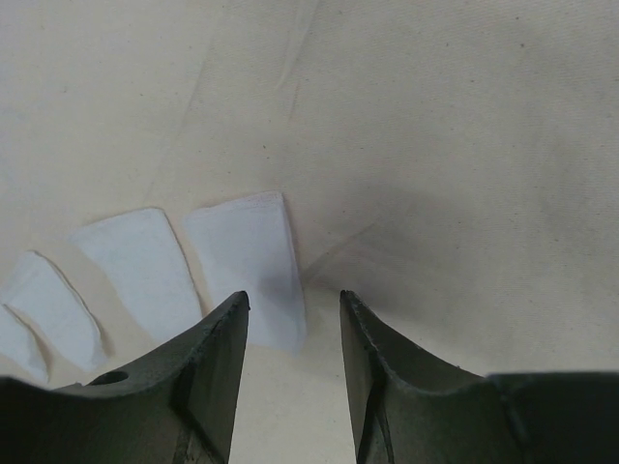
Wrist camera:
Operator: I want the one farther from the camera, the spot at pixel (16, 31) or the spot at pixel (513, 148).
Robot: spot at pixel (16, 31)
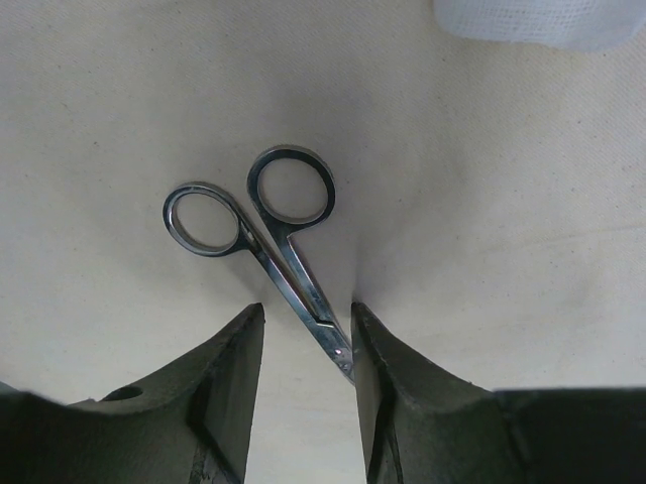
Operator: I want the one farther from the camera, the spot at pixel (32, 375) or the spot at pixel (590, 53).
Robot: spot at pixel (32, 375)
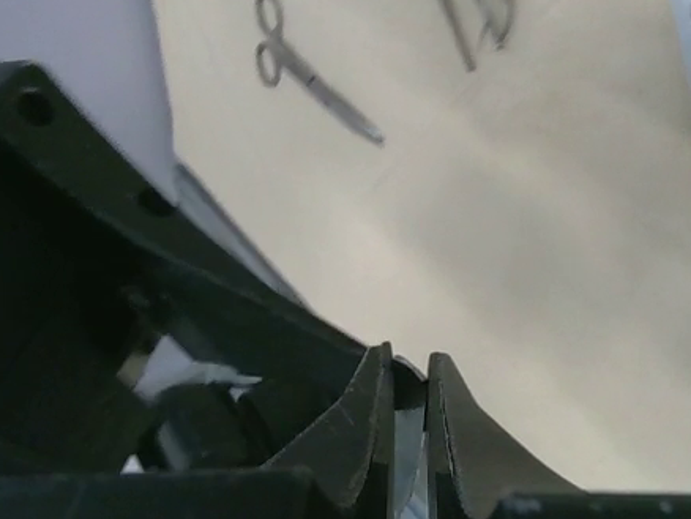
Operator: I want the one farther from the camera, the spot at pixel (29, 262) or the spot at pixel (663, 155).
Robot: spot at pixel (663, 155)
